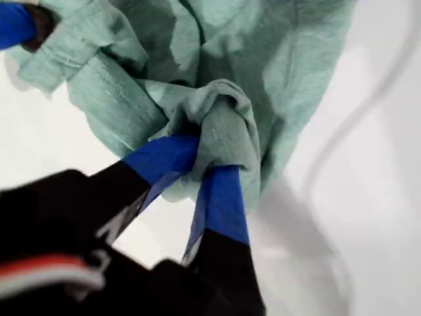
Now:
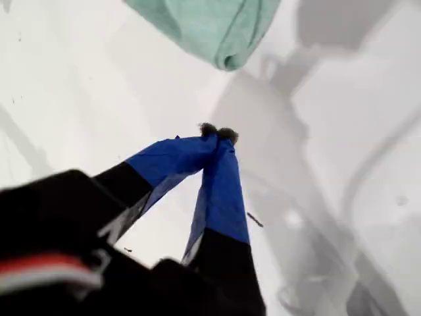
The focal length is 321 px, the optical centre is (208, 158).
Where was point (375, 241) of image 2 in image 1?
out of view
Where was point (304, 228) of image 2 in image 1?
out of view
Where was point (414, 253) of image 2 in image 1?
out of view
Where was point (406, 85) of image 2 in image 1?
[368, 244]
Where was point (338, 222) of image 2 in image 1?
out of view
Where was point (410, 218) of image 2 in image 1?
out of view
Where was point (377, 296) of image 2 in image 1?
out of view
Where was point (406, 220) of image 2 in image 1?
out of view
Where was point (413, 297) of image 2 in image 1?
out of view
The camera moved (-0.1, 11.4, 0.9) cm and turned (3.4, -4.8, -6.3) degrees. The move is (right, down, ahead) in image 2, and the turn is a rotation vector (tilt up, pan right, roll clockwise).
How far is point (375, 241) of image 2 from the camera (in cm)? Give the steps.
In image 1: out of view, so can't triangulate
Depth ~ 20.0 cm
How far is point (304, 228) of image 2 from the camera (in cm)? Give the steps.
In image 1: out of view, so can't triangulate
Depth ~ 22.3 cm
